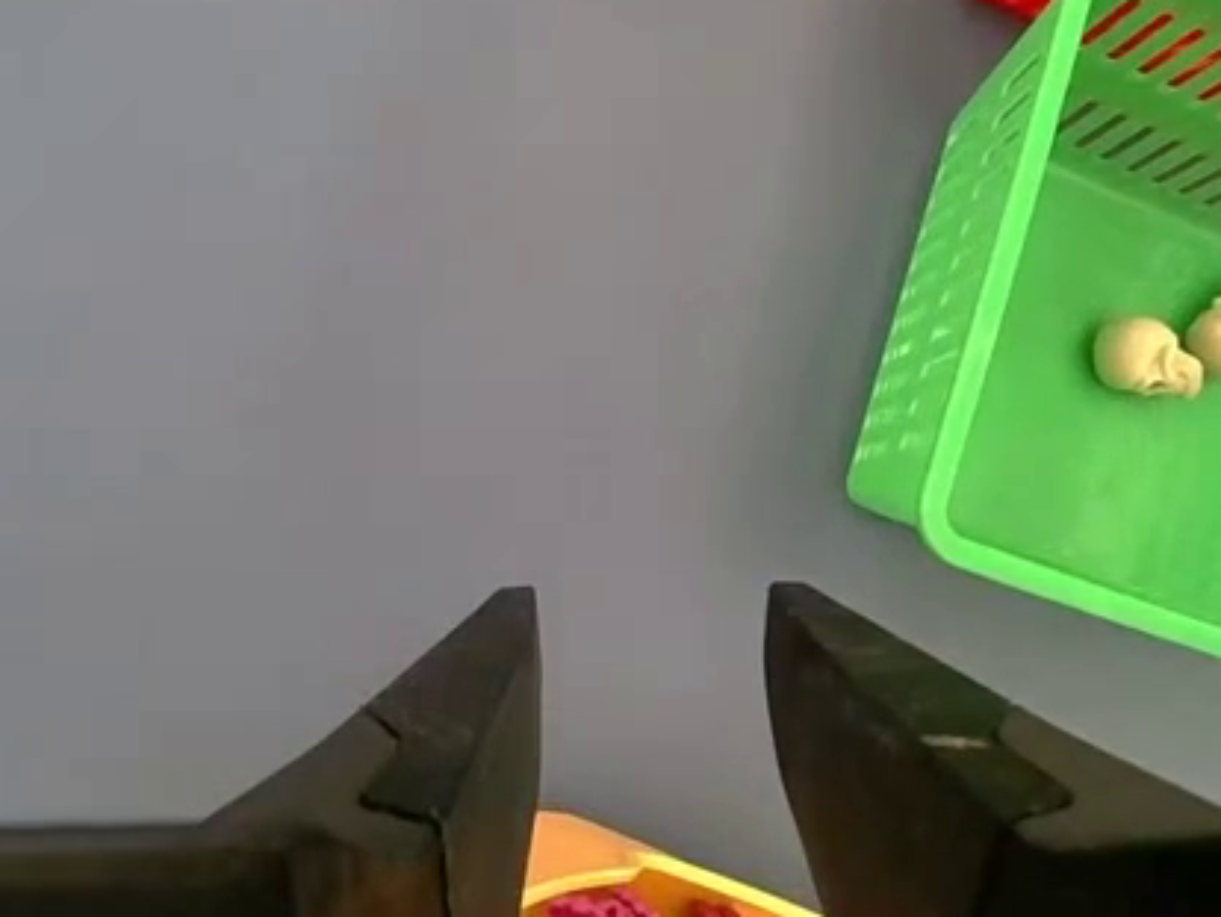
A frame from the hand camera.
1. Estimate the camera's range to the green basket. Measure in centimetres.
19.2 cm.
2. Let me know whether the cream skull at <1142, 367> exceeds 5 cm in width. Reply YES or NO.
NO.
